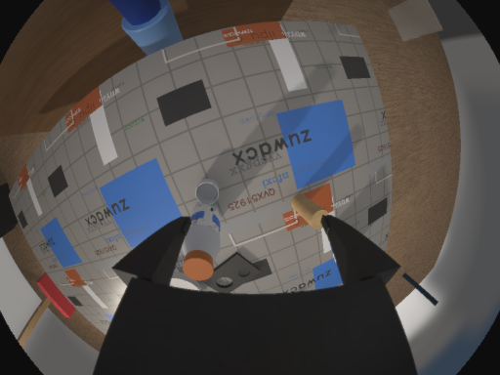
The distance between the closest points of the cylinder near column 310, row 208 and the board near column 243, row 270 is 13 centimeters.
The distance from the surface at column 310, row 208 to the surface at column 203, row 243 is 15 centimeters.
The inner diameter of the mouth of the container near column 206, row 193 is 3 centimeters.
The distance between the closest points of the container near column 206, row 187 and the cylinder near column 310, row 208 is 12 centimeters.
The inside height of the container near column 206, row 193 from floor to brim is 2 centimeters.
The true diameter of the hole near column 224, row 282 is 3 centimeters.
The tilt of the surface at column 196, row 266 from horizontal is 0 degrees.
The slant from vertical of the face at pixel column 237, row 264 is 88 degrees.
